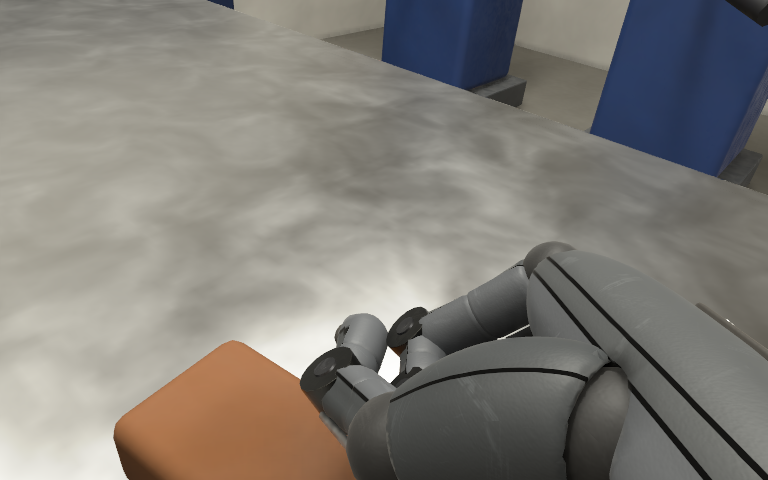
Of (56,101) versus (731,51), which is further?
(731,51)

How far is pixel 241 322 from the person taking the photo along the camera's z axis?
0.238 m

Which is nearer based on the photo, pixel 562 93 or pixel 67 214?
pixel 67 214

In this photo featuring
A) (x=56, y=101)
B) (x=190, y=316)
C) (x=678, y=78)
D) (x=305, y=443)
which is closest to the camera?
(x=305, y=443)

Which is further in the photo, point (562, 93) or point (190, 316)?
point (562, 93)

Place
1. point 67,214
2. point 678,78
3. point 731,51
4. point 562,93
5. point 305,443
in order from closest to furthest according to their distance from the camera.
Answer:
point 305,443 < point 67,214 < point 731,51 < point 678,78 < point 562,93

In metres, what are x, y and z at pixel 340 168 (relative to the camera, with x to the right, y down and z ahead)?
(-0.028, -0.046, 0.362)

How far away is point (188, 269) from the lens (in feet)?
0.868

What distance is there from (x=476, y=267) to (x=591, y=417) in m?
0.212

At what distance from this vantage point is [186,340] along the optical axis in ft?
0.745

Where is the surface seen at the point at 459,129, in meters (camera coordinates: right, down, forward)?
(0.058, -0.085, 0.432)

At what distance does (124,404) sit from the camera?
0.199 meters

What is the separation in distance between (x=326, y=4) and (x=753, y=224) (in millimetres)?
3781

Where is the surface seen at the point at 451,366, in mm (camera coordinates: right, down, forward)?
(11, 20, 89)

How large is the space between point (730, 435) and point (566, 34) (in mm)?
4211

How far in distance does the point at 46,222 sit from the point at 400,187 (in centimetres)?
19.5

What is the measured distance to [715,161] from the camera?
200.7cm

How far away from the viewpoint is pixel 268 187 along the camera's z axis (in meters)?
0.335

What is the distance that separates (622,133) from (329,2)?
2.344 m

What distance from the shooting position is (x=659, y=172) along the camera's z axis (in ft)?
1.300

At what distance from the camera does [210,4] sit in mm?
702

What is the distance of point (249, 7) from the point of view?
330.4 cm

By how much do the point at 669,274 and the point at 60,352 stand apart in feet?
0.939
